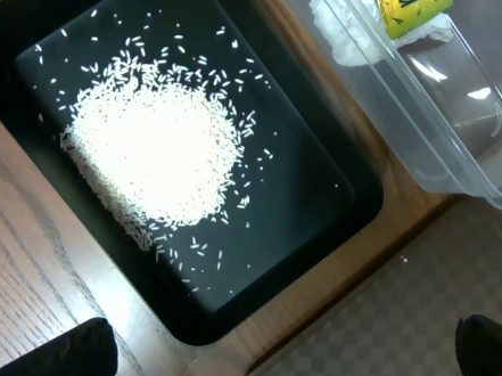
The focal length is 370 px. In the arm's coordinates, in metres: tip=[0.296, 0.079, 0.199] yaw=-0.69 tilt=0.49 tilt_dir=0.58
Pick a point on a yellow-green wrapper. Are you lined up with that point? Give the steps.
Yellow-green wrapper: pixel (409, 17)
Spot straight below the gripper: (244, 250)
Offset right in the image ≈ 0.118 m
Offset up in the image ≈ 0.176 m
Image right, in the arm's axes = (cos(yaw), sin(yaw)) = (cos(-0.69), sin(-0.69)) = (0.771, -0.637)
Image up, in the arm's axes = (-sin(yaw), cos(yaw)) = (0.637, 0.771)
Move = offset right × image right + offset up × image up = 0.118 × (0.771, -0.637) + 0.176 × (0.637, 0.771) = (0.203, 0.061) m
Goal = tip + move = (0.296, 0.079) + (0.203, 0.061) = (0.499, 0.140) m
Length of the move = √(0.203² + 0.061²) = 0.212 m
Lined up (within 0.02 m)? 0.212 ≥ 0.02, so no
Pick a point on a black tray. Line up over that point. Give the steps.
Black tray: pixel (315, 189)
Spot straight below the gripper: (244, 250)
Offset right in the image ≈ 0.058 m
Offset up in the image ≈ 0.049 m
Image right, in the arm's axes = (cos(yaw), sin(yaw)) = (cos(-0.69), sin(-0.69)) = (0.771, -0.637)
Image up, in the arm's axes = (-sin(yaw), cos(yaw)) = (0.637, 0.771)
Move = offset right × image right + offset up × image up = 0.058 × (0.771, -0.637) + 0.049 × (0.637, 0.771) = (0.076, 0.001) m
Goal = tip + move = (0.296, 0.079) + (0.076, 0.001) = (0.372, 0.080) m
Length of the move = √(0.076² + 0.001²) = 0.076 m
Already lined up (within 0.02 m)? 0.076 ≥ 0.02, so no
